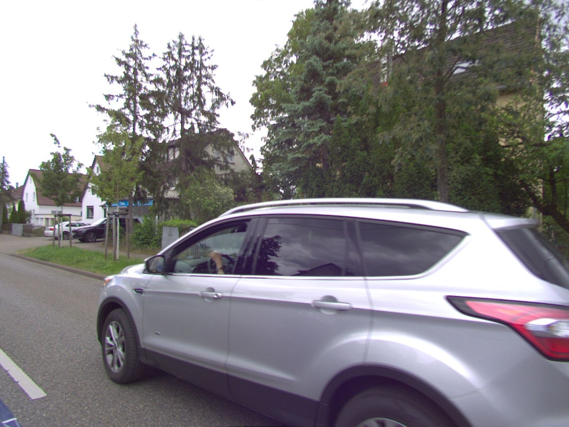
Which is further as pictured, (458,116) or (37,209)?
(37,209)

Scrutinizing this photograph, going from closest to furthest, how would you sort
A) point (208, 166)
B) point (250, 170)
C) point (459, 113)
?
point (459, 113) → point (208, 166) → point (250, 170)

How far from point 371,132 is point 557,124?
396cm

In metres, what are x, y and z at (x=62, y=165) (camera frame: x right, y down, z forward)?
(-10.47, -2.20, 16.04)

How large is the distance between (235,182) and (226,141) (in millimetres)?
2701

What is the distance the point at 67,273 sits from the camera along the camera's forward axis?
10.8m

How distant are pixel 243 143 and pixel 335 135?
1773cm

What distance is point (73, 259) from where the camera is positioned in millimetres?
12699

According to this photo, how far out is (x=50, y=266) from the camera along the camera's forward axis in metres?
12.2

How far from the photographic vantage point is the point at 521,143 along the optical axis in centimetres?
757

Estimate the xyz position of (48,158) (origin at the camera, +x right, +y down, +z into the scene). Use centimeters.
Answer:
(-1118, -253, 1615)

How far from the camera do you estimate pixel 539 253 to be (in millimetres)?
1579

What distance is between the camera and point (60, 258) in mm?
13460

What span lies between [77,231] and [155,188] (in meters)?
7.28

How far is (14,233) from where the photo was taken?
118 feet

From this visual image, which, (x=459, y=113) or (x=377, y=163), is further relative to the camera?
(x=377, y=163)

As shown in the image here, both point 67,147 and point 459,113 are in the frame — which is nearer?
point 459,113

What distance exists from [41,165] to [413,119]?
16524 millimetres

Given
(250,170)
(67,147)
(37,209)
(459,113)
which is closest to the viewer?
(459,113)

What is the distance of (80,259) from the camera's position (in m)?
12.3

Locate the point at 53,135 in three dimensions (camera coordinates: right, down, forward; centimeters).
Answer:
(-1098, -360, 1617)

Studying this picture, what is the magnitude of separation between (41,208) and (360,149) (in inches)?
2477

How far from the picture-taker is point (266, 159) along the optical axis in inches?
1142
